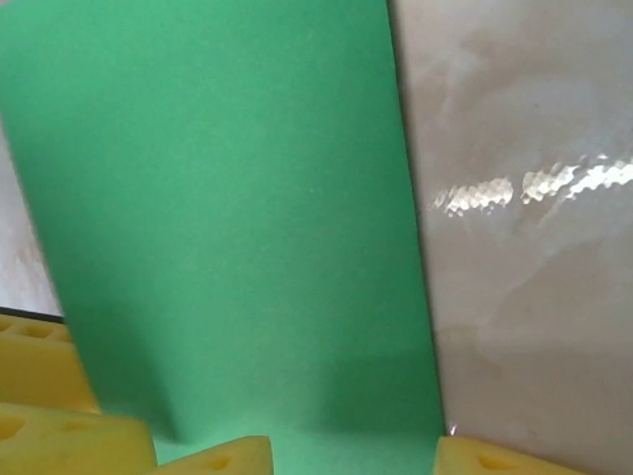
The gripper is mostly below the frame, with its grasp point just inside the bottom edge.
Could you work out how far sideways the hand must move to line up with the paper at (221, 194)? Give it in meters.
From here, 0.027 meters left.
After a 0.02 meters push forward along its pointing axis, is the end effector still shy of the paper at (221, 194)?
yep
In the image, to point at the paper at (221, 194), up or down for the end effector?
I'd say up.
